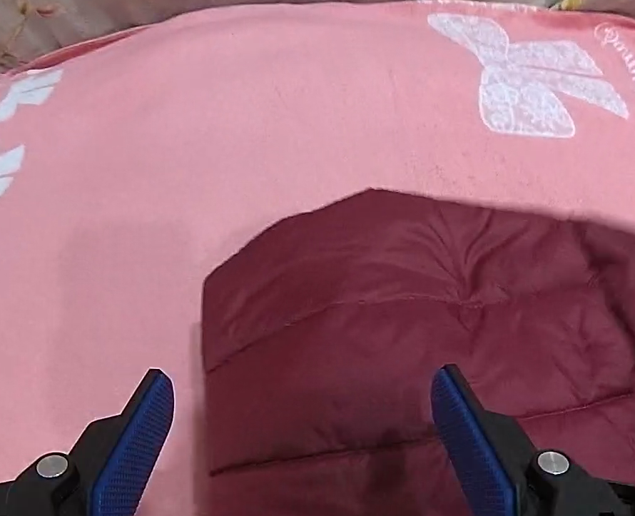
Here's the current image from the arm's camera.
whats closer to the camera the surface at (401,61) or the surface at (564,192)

the surface at (564,192)

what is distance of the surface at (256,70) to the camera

43.0 centimetres

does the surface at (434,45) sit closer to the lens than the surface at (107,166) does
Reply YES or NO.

NO

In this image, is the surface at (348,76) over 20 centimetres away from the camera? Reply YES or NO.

YES

